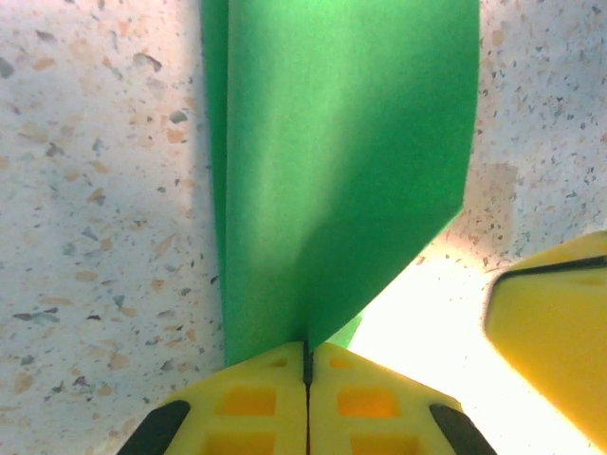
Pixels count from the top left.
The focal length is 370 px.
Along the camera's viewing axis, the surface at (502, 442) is 0.145 m out.
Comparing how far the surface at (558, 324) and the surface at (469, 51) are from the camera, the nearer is the surface at (558, 324).
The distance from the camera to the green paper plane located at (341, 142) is 0.084 m.
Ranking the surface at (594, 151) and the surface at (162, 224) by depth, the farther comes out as the surface at (594, 151).
